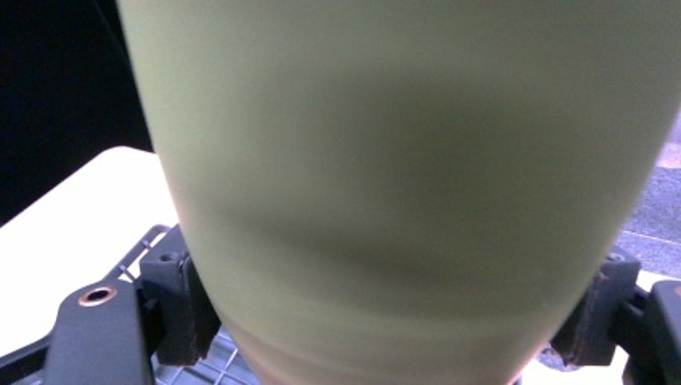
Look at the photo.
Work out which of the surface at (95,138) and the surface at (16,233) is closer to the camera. surface at (16,233)
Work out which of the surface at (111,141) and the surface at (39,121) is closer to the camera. surface at (39,121)
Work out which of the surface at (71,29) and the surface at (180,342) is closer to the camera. surface at (180,342)
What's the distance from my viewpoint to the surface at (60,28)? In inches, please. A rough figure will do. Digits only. 37
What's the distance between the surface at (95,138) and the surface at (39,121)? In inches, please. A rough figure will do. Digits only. 6
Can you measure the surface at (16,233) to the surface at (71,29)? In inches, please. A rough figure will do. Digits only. 33
